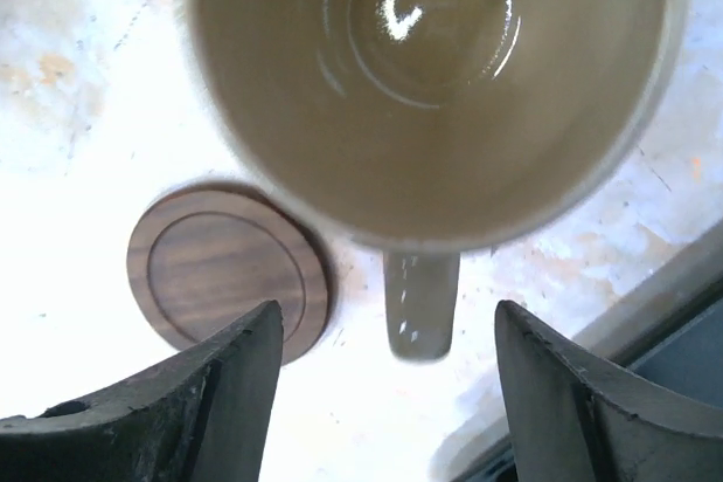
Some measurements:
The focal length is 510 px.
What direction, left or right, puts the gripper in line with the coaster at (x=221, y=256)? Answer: Left.
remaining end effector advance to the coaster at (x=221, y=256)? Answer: 2.0 in.
